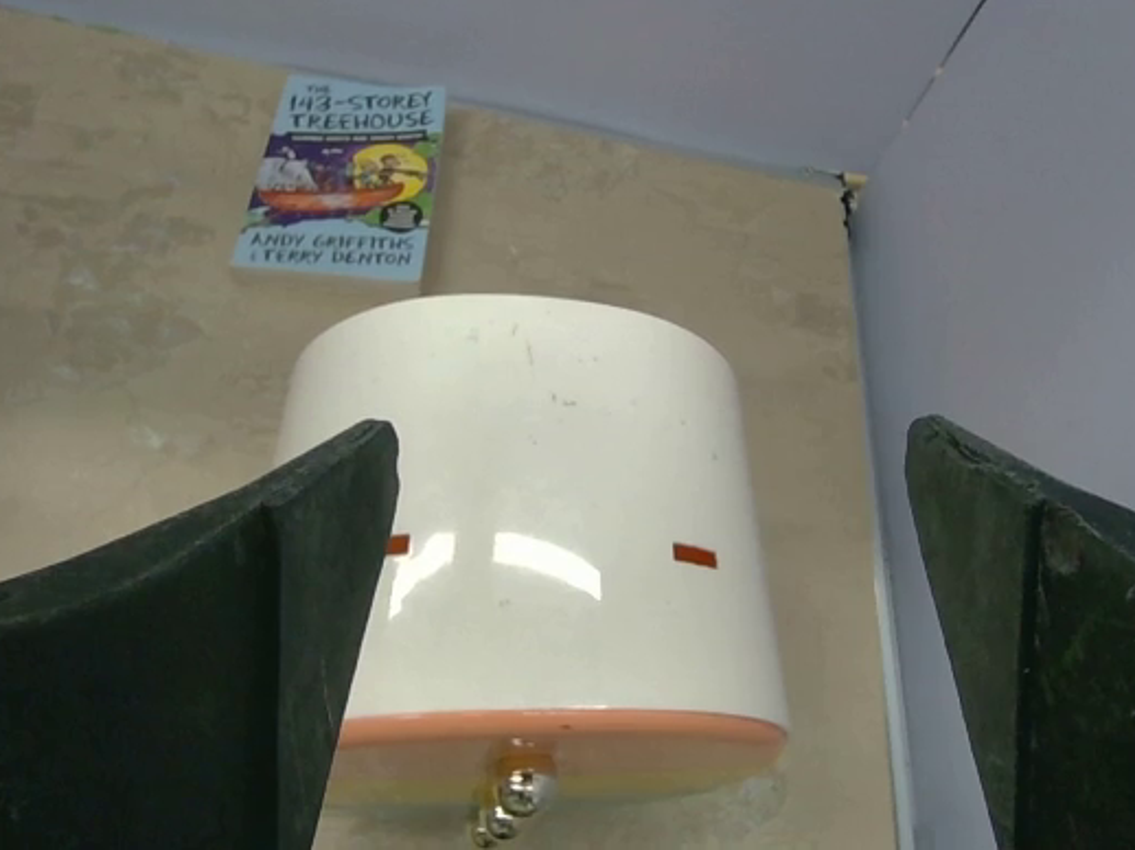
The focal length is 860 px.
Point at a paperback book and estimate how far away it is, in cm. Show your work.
Location: (345, 176)
Opposite edges: (259, 170), (434, 187)
Apparent size = sqrt((434 - 259)^2 + (187 - 170)^2) = 176 px
True size: about 12.9 cm
Distance = focal length * true size / apparent size = 860 * 12.9 / 176 = 63.0 cm
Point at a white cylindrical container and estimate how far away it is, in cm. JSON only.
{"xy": [540, 533], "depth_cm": 30.1}
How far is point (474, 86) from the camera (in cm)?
76.4
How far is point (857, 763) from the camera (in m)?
0.534
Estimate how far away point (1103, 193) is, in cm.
49.6
